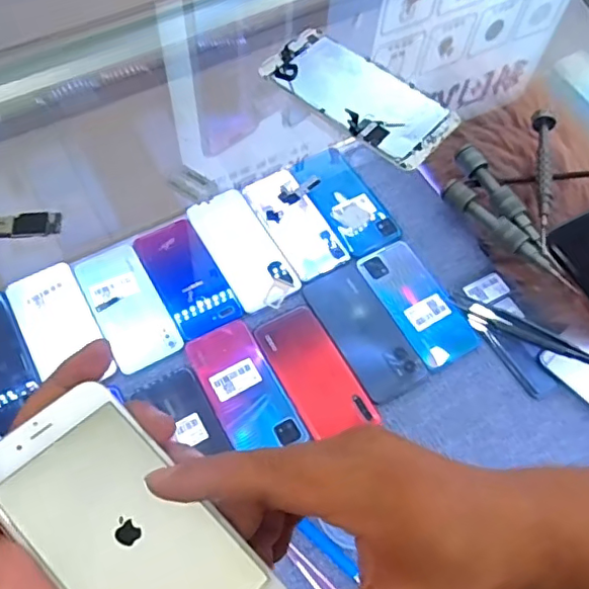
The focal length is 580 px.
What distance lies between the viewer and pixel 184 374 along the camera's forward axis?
625 millimetres

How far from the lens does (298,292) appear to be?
2.228ft

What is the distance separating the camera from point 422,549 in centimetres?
22.6

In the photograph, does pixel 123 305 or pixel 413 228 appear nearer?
pixel 123 305

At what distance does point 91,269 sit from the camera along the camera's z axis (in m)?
0.68

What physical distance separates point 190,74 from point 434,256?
122.0cm

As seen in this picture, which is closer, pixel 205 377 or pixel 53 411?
pixel 53 411

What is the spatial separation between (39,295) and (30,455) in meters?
0.45

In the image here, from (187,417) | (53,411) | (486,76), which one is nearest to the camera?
(53,411)

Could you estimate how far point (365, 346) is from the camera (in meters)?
0.65

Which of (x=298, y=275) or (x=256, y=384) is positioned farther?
(x=298, y=275)

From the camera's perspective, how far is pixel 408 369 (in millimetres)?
638

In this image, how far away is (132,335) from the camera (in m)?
0.64

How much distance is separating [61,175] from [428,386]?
1.729ft

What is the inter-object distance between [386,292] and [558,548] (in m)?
0.45

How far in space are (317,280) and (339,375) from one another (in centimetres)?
12.1

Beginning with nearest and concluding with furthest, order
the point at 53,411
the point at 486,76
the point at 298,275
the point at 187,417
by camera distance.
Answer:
1. the point at 53,411
2. the point at 187,417
3. the point at 298,275
4. the point at 486,76

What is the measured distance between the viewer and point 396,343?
2.143 ft

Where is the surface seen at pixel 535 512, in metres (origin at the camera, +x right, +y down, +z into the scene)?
(0.107, 0.097, 0.257)

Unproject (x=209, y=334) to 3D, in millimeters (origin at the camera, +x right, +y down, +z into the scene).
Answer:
(-94, 45, 647)

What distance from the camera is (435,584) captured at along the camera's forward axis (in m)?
0.23

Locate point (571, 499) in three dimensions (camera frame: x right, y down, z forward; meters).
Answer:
(0.127, 0.094, 0.266)

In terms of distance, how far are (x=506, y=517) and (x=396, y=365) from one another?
15.39 inches
